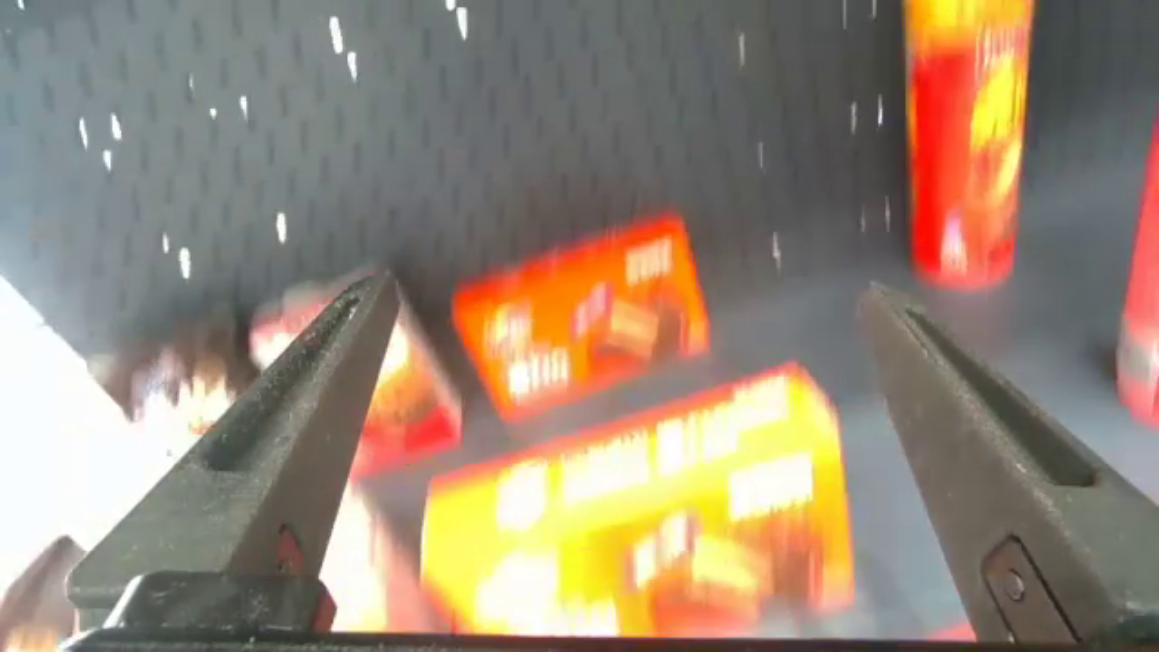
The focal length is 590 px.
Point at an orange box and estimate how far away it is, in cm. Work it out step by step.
Location: (645, 517)
Opposite edges: (428, 584), (844, 478)
Span in pixels = sqrt((844 - 428)^2 + (584 - 478)^2) = 429 px
Physical span: about 17.8 cm
Depth = focal length * physical span / span in pixels = 590 * 17.8 / 429 = 24.5 cm
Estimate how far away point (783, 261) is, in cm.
49.0
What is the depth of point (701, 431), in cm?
25.2
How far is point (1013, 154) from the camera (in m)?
0.38
